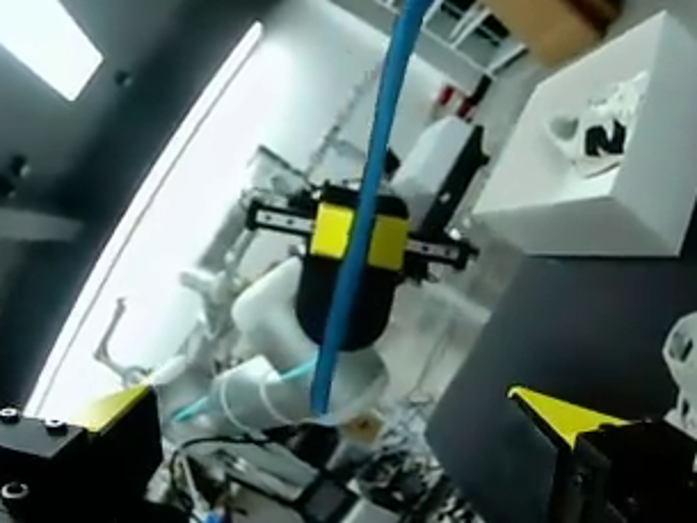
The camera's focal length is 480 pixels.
Report the depth value at the surface at [583, 17]. Give it in feet. A rough figure will do. Format: JSON
Answer:
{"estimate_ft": 9}
Report the depth value at the surface at [58, 339]. Give it in feet. A rough figure will do. Format: JSON
Answer:
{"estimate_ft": 15}
Report the depth value at the surface at [55, 167]. Give it in feet. A rough figure will do. Format: JSON
Answer:
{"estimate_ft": 13}
Report the depth value at the surface at [533, 65]. Give it in feet. A rough figure will do. Format: JSON
Answer:
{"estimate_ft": 13}
Report the depth value at the surface at [142, 46]. Give it in feet. A rough figure will do. Format: JSON
Answer:
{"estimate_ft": 14}
Report the depth value at the surface at [46, 405]. Give it in feet. A rough figure will do. Format: JSON
Answer:
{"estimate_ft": 15}
In this picture, how far from the camera is the surface at [99, 204]? Give it in feet. A rough figure will do. Format: JSON
Answer:
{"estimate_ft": 15}
